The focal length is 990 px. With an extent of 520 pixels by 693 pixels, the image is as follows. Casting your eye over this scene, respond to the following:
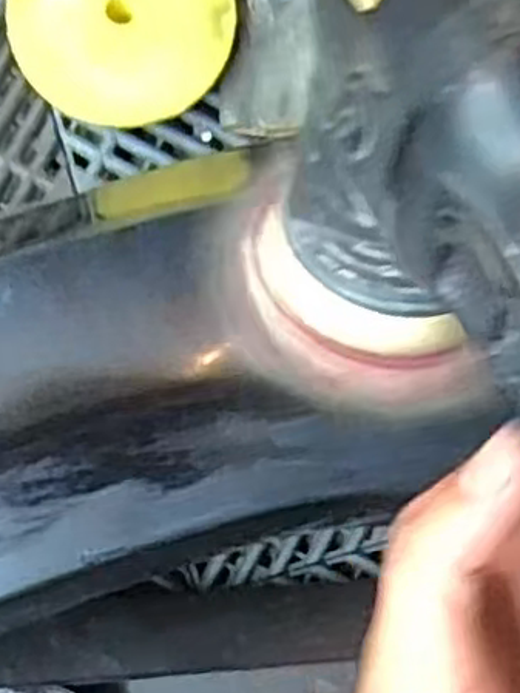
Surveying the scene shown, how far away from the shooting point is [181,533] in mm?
333

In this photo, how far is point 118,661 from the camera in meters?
0.413

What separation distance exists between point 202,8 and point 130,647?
0.293 meters

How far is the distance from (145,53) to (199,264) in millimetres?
165

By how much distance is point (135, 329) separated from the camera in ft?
1.152

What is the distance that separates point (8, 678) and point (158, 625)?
0.068 metres

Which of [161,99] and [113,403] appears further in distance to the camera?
[161,99]

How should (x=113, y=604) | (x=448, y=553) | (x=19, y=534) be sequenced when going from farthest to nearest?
(x=113, y=604) → (x=19, y=534) → (x=448, y=553)

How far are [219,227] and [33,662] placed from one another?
0.650ft

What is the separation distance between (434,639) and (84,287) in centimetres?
20.1

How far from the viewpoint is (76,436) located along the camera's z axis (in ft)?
1.109

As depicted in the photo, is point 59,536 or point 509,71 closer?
point 509,71

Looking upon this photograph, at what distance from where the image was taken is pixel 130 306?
35.5 cm

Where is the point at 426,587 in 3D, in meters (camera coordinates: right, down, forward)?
(0.036, 0.052, 0.207)

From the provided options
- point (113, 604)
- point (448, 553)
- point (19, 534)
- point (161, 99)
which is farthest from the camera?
point (161, 99)

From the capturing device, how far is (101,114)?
0.478 meters

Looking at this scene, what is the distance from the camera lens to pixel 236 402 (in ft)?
1.113

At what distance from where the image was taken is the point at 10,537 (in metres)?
0.326

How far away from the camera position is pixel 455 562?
8.04 inches

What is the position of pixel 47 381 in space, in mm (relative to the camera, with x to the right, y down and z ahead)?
(-74, 13, 346)

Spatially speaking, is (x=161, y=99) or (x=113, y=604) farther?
(x=161, y=99)

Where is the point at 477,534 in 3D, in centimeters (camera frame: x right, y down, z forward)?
(4.6, 3.9, 20.3)

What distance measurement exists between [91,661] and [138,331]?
0.154 meters
